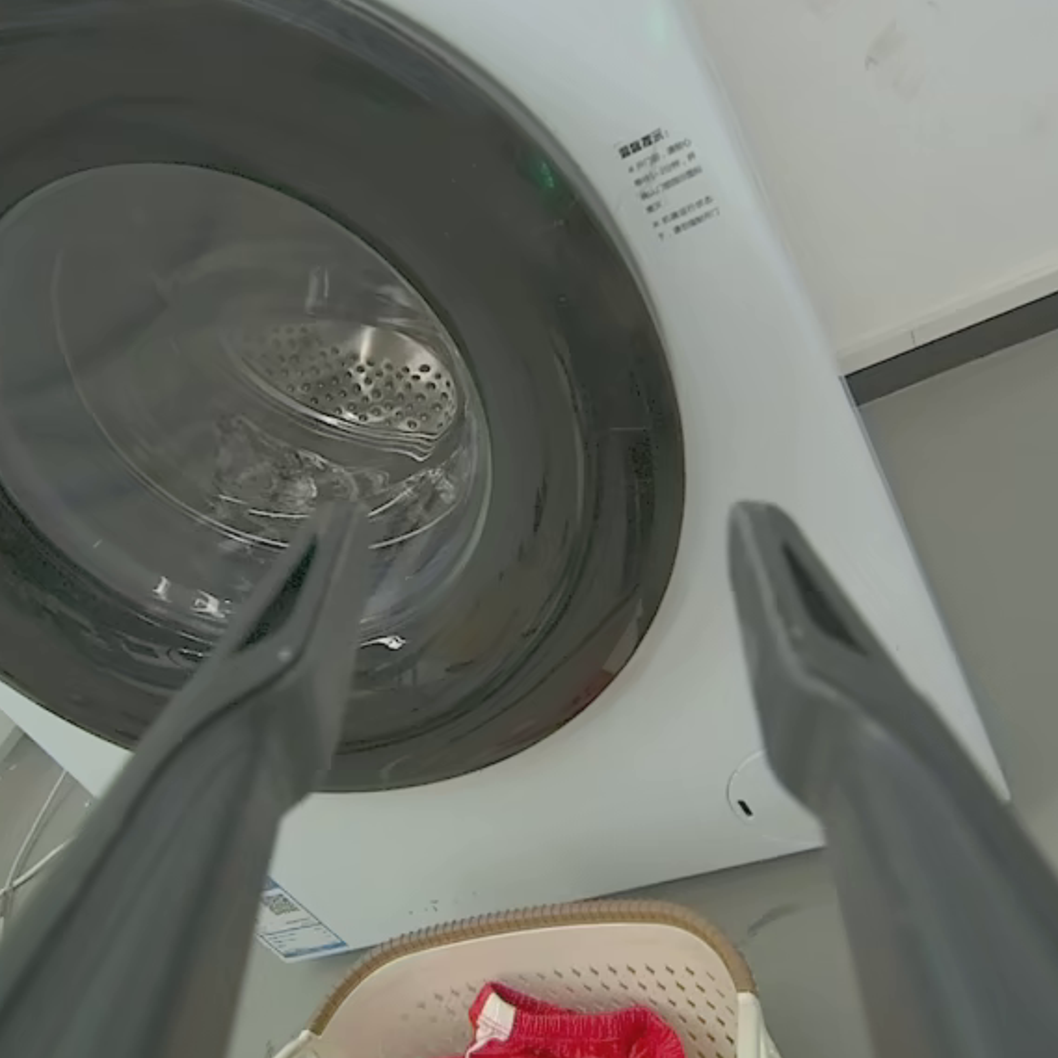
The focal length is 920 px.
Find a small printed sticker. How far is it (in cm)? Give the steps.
Pixel: (659, 155)
Edge pixels: (649, 133), (691, 230)
Apparent size = sqrt((691 - 649)^2 + (230 - 133)^2) = 106 px
Actual size ≈ 4.6 cm
Distance from the camera = focal length * actual size / apparent size = 920 * 4.6 / 106 = 39.9 cm
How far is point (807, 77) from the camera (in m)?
0.927
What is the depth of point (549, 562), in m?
0.494
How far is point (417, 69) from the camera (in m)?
0.352
